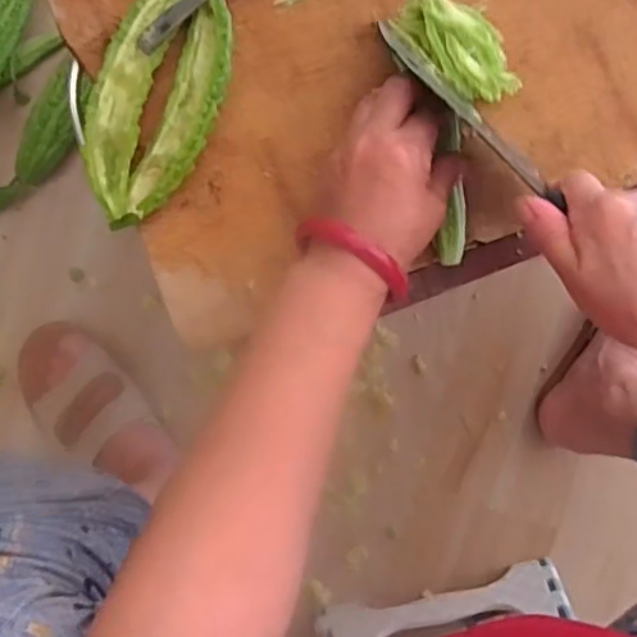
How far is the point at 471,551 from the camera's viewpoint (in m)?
0.728

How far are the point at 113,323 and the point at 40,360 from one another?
0.072m

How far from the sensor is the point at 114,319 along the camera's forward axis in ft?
2.308

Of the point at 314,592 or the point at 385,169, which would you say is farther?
the point at 314,592

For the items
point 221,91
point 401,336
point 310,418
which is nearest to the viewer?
point 310,418

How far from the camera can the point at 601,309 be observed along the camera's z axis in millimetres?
345

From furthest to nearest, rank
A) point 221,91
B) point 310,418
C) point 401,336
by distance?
point 401,336
point 221,91
point 310,418

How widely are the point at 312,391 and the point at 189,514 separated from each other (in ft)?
0.258

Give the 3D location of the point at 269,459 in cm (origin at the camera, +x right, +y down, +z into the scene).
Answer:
(-2.2, 6.5, 34.5)

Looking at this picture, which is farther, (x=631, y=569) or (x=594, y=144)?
(x=631, y=569)

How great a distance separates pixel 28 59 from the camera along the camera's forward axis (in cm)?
65.5

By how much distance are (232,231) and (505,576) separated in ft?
1.549

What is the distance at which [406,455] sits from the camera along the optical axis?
2.332 ft

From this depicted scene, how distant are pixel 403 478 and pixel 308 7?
0.455 metres

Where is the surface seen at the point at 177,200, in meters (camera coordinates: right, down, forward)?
(-0.089, -0.076, 0.457)

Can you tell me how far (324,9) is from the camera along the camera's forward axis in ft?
1.443

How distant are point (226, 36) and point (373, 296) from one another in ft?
0.606

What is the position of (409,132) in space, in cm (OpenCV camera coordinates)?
(5.1, -10.5, 39.0)

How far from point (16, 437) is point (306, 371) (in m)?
0.449

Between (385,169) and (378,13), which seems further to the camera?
(378,13)

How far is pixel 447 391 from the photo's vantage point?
0.712 meters

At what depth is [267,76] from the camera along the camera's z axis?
45.0cm

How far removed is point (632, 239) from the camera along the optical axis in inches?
13.13
